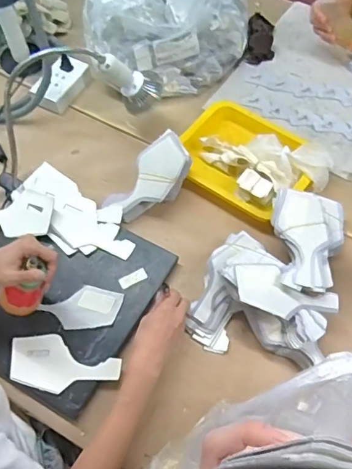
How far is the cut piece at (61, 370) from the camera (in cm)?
75.8
